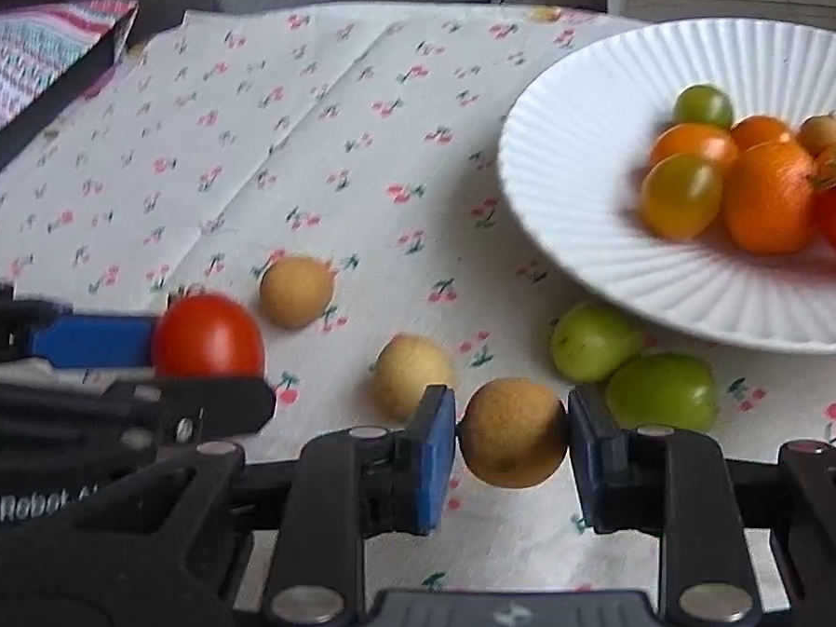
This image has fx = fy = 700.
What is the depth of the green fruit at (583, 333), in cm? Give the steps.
True size ≈ 2.3 cm
Edge pixels: (564, 315), (618, 368)
Apparent size = √((618 - 564)² + (368 - 315)²) = 76 px
Depth = focal length · true size / apparent size = 700 · 2.3 / 76 = 21.2 cm
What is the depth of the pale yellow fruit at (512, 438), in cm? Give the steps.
True size ≈ 2.2 cm
Edge pixels: (512, 378), (512, 487)
Apparent size = 487 - 378 = 109 px
Depth = focal length · true size / apparent size = 700 · 2.2 / 109 = 14.1 cm
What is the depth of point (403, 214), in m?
0.294
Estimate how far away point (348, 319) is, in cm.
25.0
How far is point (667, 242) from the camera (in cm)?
24.6
